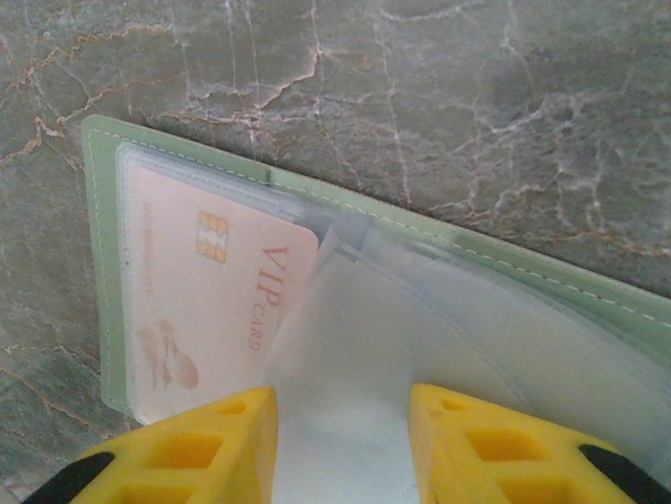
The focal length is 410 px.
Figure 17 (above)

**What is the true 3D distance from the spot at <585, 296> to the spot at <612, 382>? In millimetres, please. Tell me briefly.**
Looks like 16 mm.

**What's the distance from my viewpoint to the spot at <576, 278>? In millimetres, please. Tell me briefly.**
75 mm or so.

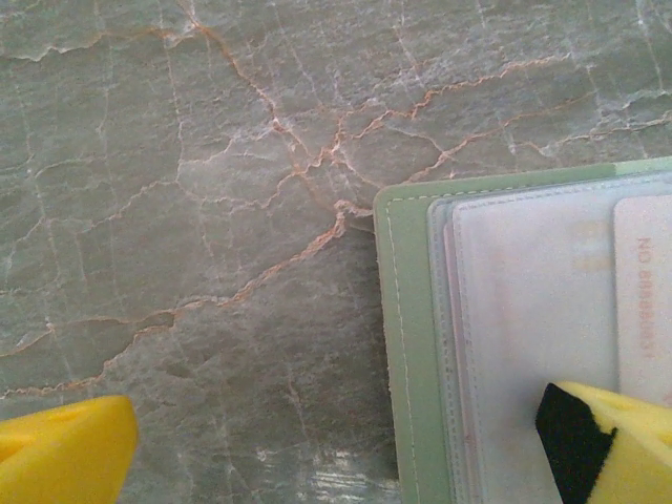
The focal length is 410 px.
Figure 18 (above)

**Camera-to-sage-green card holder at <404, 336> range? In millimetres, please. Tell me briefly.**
Looks like 106 mm.

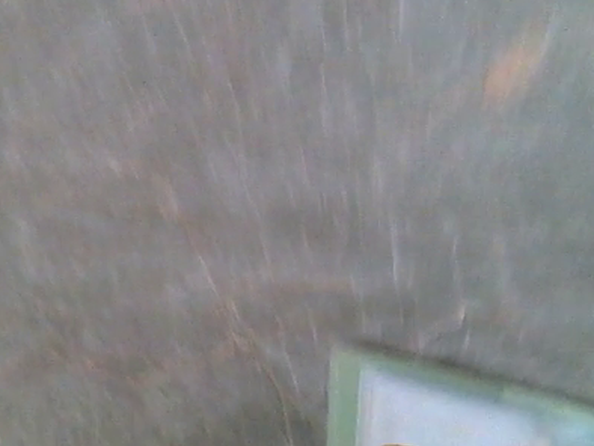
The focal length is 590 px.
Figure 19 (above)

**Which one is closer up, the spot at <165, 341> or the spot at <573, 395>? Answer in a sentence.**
The spot at <573, 395> is the nearer one.

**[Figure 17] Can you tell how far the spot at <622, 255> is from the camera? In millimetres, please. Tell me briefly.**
70 mm, roughly.

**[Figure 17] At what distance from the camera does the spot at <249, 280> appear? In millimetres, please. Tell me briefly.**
Looks like 97 mm.

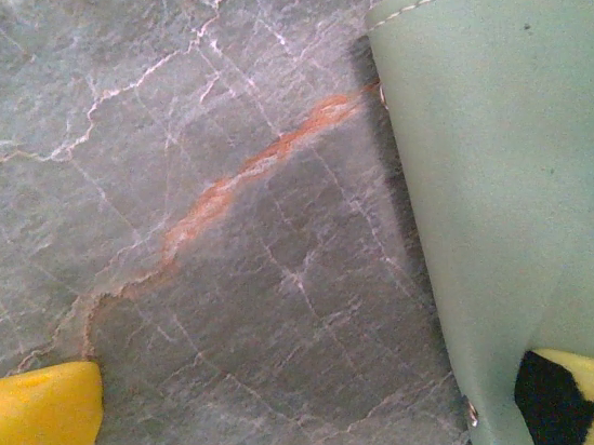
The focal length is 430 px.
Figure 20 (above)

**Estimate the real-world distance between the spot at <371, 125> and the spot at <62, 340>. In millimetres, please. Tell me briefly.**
~84 mm

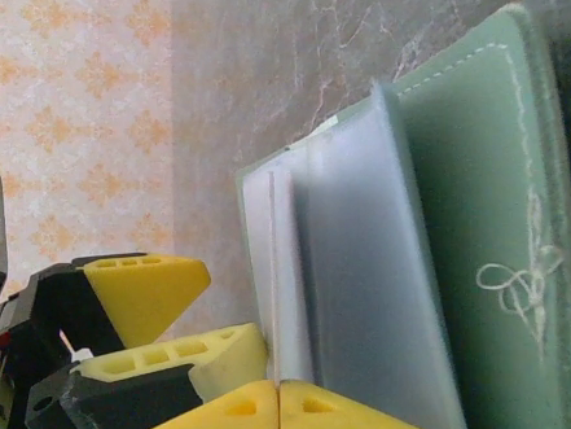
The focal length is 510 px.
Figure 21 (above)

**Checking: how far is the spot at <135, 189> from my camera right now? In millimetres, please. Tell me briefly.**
Looks like 688 mm.

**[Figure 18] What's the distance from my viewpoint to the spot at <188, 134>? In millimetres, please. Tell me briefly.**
Looks like 113 mm.

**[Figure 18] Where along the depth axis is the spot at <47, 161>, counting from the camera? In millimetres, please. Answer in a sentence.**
I'd say 117 mm.

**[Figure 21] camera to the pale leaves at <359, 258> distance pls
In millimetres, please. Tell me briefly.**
Close to 107 mm.

